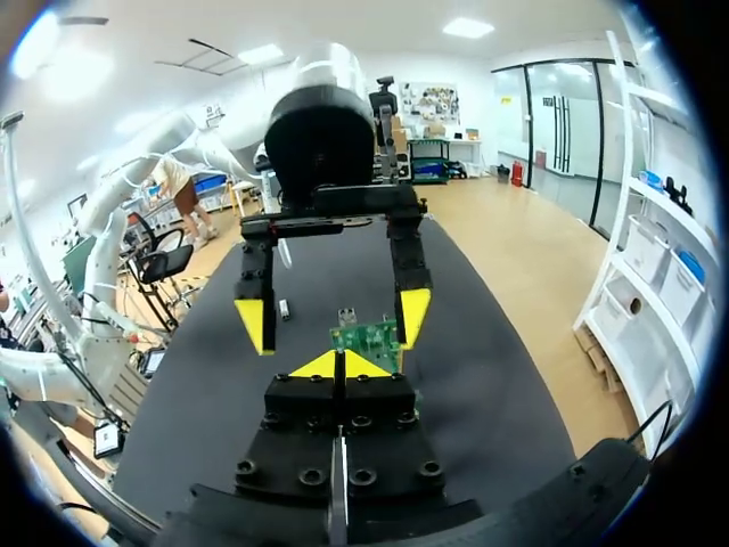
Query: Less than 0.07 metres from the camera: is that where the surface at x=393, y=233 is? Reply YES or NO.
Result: NO.
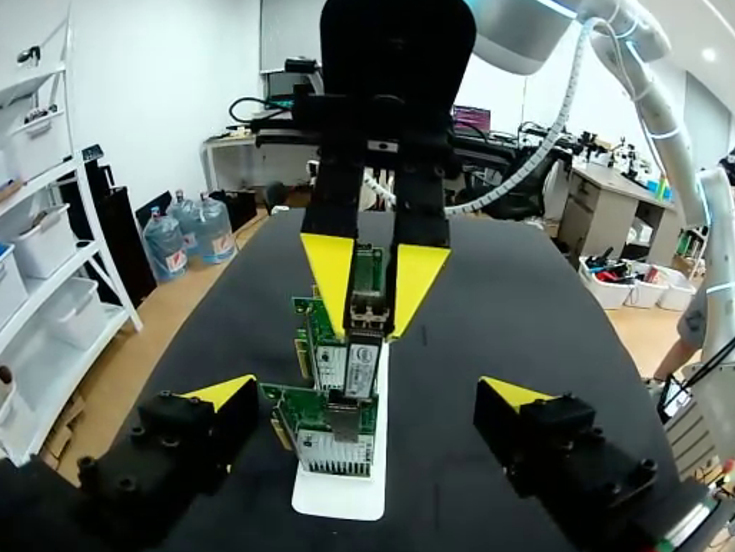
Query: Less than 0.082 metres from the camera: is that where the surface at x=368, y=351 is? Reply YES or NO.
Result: NO.
